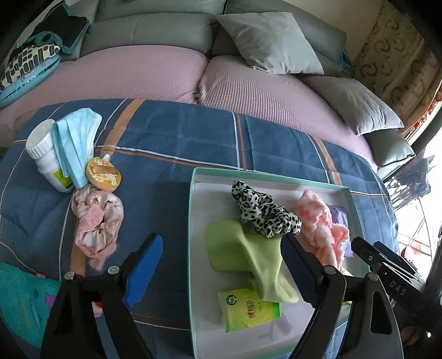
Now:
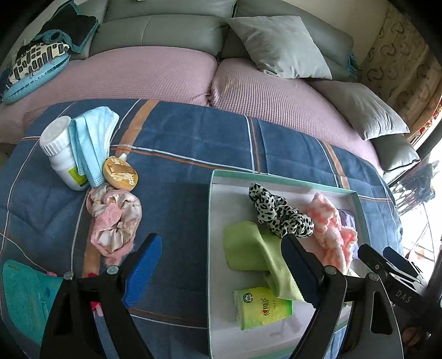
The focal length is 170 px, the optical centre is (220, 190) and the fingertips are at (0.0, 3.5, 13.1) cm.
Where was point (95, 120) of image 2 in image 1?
[77, 122]
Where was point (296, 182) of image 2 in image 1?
[284, 179]
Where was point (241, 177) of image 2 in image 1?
[224, 175]
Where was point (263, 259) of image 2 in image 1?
[246, 259]
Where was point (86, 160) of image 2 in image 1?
[69, 162]
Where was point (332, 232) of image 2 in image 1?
[322, 230]
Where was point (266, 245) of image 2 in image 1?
[249, 245]
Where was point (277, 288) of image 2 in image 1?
[261, 290]
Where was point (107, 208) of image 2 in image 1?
[89, 209]
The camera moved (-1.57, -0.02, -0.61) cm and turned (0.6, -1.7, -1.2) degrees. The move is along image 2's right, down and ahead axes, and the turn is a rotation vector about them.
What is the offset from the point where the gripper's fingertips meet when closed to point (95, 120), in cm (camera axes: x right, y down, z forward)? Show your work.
Same point in image 1: (77, 122)
Lens distortion: too large to triangulate
Estimated depth ≈ 13.4 cm
Right of the camera ≈ -13.3 cm
Down from the camera ≈ -7.5 cm
From the fingertips = (right, down, depth) - fingertips = (-13.3, -7.5, 13.4) - (0.0, 3.5, 13.1) = (-13.3, -11.0, 0.3) cm
Would the fingertips close on that exact spot? no
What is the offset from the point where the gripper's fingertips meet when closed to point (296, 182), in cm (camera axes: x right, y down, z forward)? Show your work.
Same point in image 1: (284, 179)
Lens distortion: small
Without the rotation = (284, 179) rotated by (-0.6, 1.7, 1.2) degrees = (290, 182)
Parallax in x = 290 - 296 = -6 px, too small to triangulate
Estimated depth ≈ 23.4 cm
Right of the camera ≈ 11.4 cm
Down from the camera ≈ -1.1 cm
From the fingertips = (right, down, depth) - fingertips = (11.4, -1.1, 23.4) - (0.0, 3.5, 13.1) = (11.4, -4.6, 10.3) cm
Would the fingertips close on that exact spot? no
